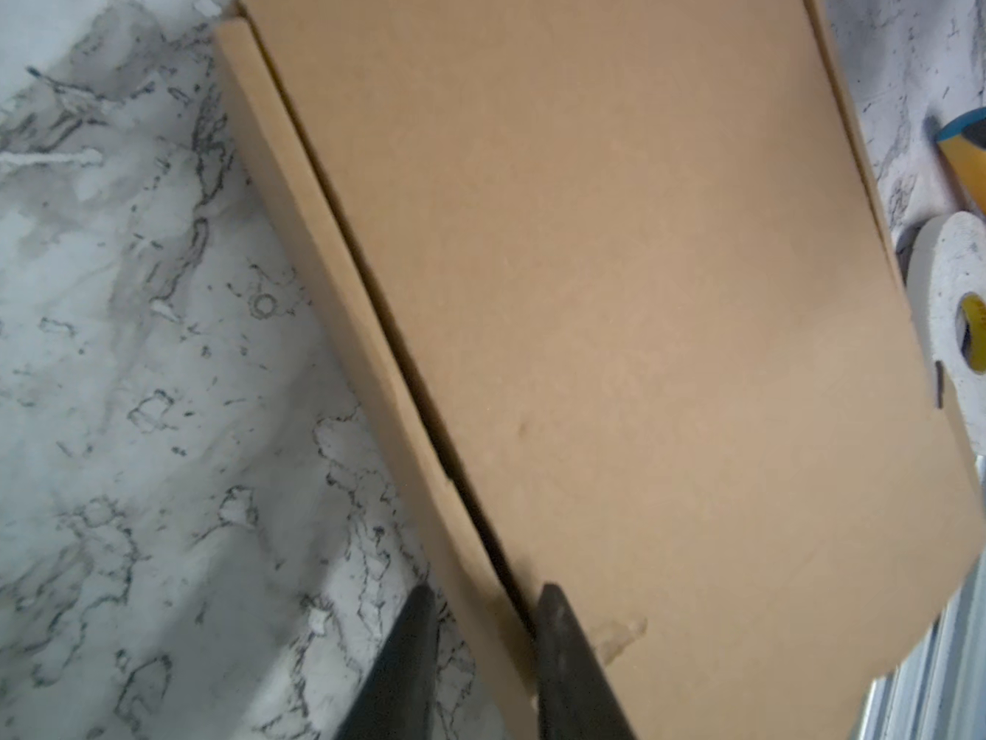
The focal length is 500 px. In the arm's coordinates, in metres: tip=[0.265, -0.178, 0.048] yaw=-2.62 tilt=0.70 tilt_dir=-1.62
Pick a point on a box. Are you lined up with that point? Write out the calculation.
Box: at (545, 125)
Going straight down, the gripper lands at: (476, 619)
Offset right in the image ≈ 0.013 m
Offset up in the image ≈ 0.091 m
Image right, in the arm's axes = (cos(yaw), sin(yaw)) = (cos(-2.62), sin(-2.62)) = (-0.867, -0.498)
Image up, in the arm's axes = (-sin(yaw), cos(yaw)) = (0.498, -0.867)
Move = offset right × image right + offset up × image up = 0.013 × (-0.867, -0.498) + 0.091 × (0.498, -0.867) = (0.034, -0.085) m
Target = tip + move = (0.265, -0.178) + (0.034, -0.085) = (0.299, -0.263) m
Length of the move = √(0.034² + (-0.085)²) = 0.092 m
Lined up (within 0.02 m)? 0.092 ≥ 0.02, so no
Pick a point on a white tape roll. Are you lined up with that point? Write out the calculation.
White tape roll: at (958, 276)
Going straight down, the gripper lands at: (476, 619)
Offset right in the image ≈ 0.293 m
Offset up in the image ≈ 0.095 m
Image right, in the arm's axes = (cos(yaw), sin(yaw)) = (cos(-2.62), sin(-2.62)) = (-0.867, -0.498)
Image up, in the arm's axes = (-sin(yaw), cos(yaw)) = (0.498, -0.867)
Move = offset right × image right + offset up × image up = 0.293 × (-0.867, -0.498) + 0.095 × (0.498, -0.867) = (-0.207, -0.228) m
Target = tip + move = (0.265, -0.178) + (-0.207, -0.228) = (0.058, -0.406) m
Length of the move = √((-0.207)² + (-0.228)²) = 0.308 m
Lined up (within 0.02 m)? 0.308 ≥ 0.02, so no
